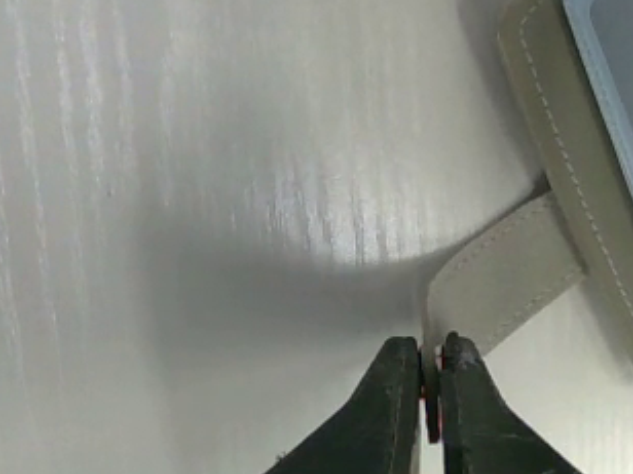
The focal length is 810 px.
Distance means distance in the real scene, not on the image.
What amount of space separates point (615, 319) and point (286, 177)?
82mm

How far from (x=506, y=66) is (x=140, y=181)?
0.068 metres

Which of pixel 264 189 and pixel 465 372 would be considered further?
pixel 264 189

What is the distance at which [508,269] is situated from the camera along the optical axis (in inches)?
6.29

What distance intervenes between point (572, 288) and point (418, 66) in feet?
0.197

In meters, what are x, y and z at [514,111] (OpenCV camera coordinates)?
(0.038, -0.024, 0.152)

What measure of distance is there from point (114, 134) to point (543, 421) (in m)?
0.110

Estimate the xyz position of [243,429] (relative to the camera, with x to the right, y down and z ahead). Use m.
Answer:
(-0.013, 0.035, 0.150)

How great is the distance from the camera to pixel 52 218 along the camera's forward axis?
0.129 meters

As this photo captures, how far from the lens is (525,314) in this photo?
0.164 m

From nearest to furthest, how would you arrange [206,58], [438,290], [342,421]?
[342,421]
[206,58]
[438,290]

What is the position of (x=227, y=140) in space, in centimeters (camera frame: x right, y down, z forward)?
(-1.4, -1.6, 13.5)

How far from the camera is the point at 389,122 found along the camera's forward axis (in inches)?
5.69

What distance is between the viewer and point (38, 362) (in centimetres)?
13.3

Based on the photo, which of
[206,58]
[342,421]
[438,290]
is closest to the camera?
[342,421]

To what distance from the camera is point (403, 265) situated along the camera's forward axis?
0.153 metres

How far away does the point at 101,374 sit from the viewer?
0.138 m

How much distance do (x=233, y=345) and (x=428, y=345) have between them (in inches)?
1.54

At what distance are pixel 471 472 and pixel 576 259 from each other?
0.307 feet

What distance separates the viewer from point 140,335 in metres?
0.138

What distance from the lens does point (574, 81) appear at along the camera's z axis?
14.8 centimetres

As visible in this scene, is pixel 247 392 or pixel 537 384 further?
pixel 537 384

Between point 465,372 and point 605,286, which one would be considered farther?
point 605,286
